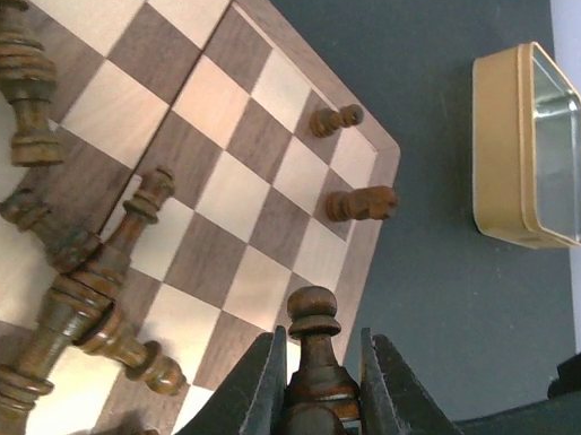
<question>How far left or right, up or down, and forward or back must the fingertips move to reach the board at column 185, row 74 (centimeters)?</question>
<answer>Left 5.8 cm / up 4.1 cm / forward 11.3 cm</answer>
<question>Distance between end-effector fingertips and the dark pawn at column 326, row 121 (centimeters)?</question>
<answer>15.3 cm</answer>
